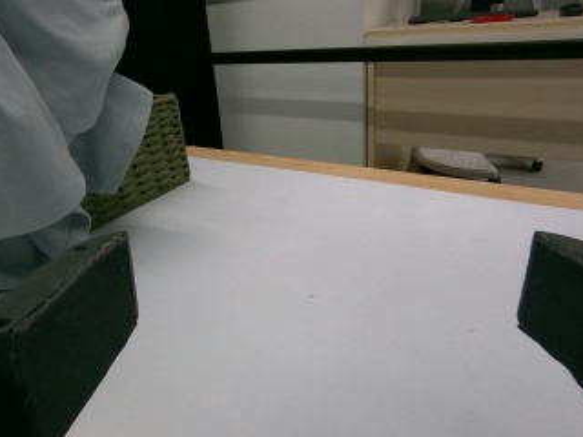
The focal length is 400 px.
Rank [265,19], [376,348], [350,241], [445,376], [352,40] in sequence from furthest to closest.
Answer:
[265,19], [352,40], [350,241], [376,348], [445,376]

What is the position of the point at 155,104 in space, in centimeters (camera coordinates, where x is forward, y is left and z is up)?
(48.8, 16.8, 14.1)

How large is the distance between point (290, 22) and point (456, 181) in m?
1.281

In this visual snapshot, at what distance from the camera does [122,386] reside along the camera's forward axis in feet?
0.809

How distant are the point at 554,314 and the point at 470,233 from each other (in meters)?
0.310

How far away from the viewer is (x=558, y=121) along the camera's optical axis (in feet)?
4.150

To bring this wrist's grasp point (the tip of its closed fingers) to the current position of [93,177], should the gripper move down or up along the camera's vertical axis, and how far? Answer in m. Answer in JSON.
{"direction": "up", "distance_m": 0.048}

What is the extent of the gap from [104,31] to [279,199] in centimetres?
24.7

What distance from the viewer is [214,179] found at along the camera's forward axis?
0.558 m

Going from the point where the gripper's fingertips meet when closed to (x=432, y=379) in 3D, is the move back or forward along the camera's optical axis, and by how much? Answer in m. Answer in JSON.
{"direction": "forward", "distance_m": 0.121}

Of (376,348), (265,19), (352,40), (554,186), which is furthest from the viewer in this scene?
(554,186)

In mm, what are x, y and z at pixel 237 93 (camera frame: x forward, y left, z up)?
(1821, 248, 575)

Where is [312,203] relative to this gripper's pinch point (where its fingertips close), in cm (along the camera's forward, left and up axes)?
(35.0, -1.6, 2.5)

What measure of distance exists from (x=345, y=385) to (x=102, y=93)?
30.8 centimetres

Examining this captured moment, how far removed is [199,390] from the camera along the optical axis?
0.785 ft

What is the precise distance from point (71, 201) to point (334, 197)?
0.275 m

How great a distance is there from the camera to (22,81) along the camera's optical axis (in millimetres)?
281

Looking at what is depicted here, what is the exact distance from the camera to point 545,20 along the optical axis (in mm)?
1180

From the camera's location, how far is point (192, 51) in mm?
1508

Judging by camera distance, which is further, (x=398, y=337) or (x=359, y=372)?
(x=398, y=337)

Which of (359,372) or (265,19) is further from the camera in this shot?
(265,19)

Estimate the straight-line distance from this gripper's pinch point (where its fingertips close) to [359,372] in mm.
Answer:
161

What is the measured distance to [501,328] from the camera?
265 millimetres

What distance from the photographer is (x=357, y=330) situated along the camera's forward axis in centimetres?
27.4

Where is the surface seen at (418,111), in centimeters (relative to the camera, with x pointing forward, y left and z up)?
(149.8, -47.9, 40.4)

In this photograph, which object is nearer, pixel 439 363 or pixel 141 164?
pixel 439 363

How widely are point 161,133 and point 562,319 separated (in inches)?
19.38
